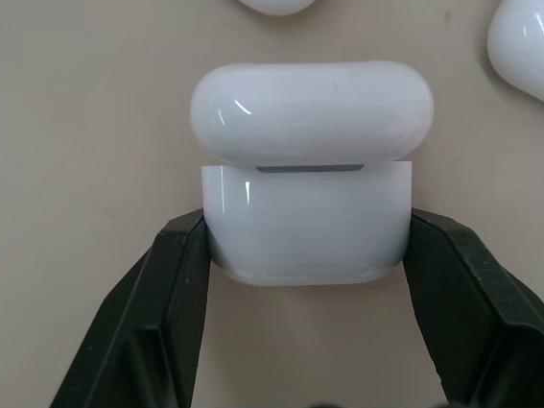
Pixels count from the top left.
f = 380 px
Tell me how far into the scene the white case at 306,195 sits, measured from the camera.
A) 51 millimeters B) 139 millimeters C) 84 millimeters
C)

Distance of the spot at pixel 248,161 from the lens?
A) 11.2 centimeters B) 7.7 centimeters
B)

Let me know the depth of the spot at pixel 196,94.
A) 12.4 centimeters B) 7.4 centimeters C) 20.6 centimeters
B)

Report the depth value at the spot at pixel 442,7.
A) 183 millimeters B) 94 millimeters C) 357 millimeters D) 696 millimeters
B)

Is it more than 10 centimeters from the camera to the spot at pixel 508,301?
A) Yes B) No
B)

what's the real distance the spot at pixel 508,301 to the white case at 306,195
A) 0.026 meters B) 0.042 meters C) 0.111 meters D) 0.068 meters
B)

